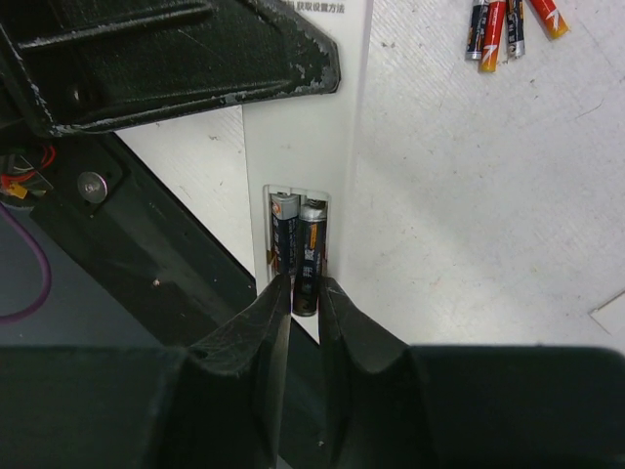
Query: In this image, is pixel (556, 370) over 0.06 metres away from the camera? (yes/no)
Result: no
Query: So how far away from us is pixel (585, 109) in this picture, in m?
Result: about 0.266 metres
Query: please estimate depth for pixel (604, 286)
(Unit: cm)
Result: about 30.3 centimetres
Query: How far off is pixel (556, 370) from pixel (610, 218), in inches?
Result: about 12.9 inches
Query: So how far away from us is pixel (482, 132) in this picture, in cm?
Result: about 28.3 centimetres
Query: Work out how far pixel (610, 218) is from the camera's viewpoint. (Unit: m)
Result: about 0.286 metres
